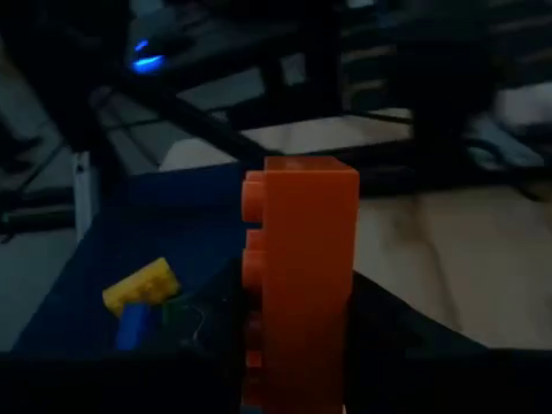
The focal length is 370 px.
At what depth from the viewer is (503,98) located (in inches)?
19.19

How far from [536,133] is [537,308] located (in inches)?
8.55

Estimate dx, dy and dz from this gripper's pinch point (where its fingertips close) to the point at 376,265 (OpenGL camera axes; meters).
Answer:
(0.087, -0.034, -0.236)

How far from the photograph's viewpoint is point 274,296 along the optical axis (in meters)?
0.082

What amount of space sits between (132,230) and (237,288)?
37.1 cm

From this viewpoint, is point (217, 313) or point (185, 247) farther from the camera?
point (185, 247)

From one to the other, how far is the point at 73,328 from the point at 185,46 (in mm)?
666

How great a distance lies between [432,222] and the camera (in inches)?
14.57

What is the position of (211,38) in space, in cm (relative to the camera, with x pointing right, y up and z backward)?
(-14.2, 36.6, -80.3)

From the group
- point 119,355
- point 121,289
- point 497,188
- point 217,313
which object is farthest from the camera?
point 497,188

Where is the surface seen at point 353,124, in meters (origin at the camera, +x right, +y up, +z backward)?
(0.103, 0.111, -0.511)

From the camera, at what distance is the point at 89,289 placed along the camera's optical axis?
340mm

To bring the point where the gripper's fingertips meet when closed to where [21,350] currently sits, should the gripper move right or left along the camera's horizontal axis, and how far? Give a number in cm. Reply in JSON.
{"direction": "left", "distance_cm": 19.2}

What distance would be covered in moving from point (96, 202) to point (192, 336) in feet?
1.263

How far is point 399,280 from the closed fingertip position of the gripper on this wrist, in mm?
245

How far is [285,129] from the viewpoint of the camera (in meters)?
0.539

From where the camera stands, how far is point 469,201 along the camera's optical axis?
14.97 inches

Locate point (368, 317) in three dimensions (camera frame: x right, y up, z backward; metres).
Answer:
(0.018, -0.021, -0.073)

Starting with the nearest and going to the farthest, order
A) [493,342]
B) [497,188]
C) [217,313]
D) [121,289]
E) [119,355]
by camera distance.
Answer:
1. [119,355]
2. [217,313]
3. [493,342]
4. [121,289]
5. [497,188]

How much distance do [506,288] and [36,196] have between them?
59.0cm

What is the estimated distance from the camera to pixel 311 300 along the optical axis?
0.082m

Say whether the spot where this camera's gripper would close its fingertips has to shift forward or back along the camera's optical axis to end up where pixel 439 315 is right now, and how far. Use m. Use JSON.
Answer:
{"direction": "forward", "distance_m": 0.188}

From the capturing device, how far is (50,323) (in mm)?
290

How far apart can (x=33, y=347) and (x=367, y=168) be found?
1.191ft

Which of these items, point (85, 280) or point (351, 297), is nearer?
point (351, 297)

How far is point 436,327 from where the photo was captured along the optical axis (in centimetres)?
6.8

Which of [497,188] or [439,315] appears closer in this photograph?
[439,315]
